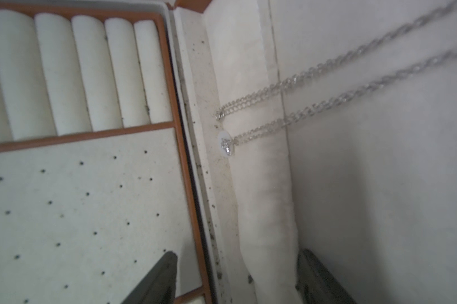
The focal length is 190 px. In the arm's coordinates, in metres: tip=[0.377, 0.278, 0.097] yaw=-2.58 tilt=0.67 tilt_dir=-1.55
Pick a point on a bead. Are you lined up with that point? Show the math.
Bead: pixel (226, 144)
Spot straight below the gripper: (226, 239)
Error right in the picture: about -0.001 m
Error up in the picture: about 0.054 m
Picture right, in the arm's axes = (cos(yaw), sin(yaw)) = (cos(-2.58), sin(-2.58)) = (-0.846, -0.533)
Picture up, in the arm's axes = (-sin(yaw), cos(yaw)) = (0.533, -0.846)
Move = error right * picture right + error up * picture up = -0.001 * (-0.846, -0.533) + 0.054 * (0.533, -0.846) = (0.030, -0.045) m
New position = tip + move = (0.377, 0.278) + (0.030, -0.045) = (0.407, 0.233) m
Distance to move = sqrt(0.030^2 + (-0.045)^2) = 0.054 m
Lined up (within 0.02 m)? 0.054 >= 0.02, so no
